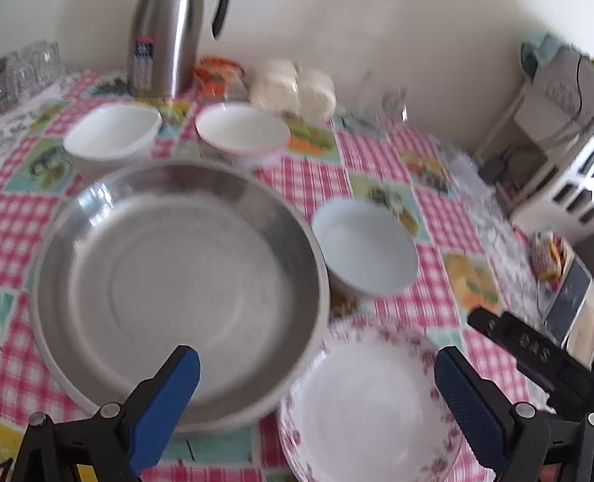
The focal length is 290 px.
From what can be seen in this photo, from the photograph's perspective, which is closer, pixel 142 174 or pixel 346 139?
pixel 142 174

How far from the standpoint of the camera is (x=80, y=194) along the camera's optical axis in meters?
0.201

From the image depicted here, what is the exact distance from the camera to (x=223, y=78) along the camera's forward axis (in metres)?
0.436

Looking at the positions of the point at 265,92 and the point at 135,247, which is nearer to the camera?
the point at 135,247

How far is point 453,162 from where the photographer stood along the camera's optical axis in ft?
1.886

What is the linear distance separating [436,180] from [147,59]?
0.552 meters

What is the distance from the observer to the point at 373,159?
18.40 inches

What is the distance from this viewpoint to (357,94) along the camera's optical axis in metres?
0.488

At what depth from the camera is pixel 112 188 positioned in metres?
0.224

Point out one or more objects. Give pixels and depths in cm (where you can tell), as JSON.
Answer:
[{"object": "large steel basin", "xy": [178, 292], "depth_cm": 21.7}, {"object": "white bowl", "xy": [367, 249], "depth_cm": 30.5}, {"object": "steel thermos jug", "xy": [173, 29]}]

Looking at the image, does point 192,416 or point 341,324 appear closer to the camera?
point 192,416

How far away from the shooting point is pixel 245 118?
1.169 feet

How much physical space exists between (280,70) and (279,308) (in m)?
0.403

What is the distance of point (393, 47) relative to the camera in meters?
0.515

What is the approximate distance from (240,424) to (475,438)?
0.432 ft

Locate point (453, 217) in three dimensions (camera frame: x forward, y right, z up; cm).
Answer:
(44.7, 26.4, 4.4)

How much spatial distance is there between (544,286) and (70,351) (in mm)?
724

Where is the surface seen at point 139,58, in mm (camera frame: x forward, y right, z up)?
(359, -259, 302)
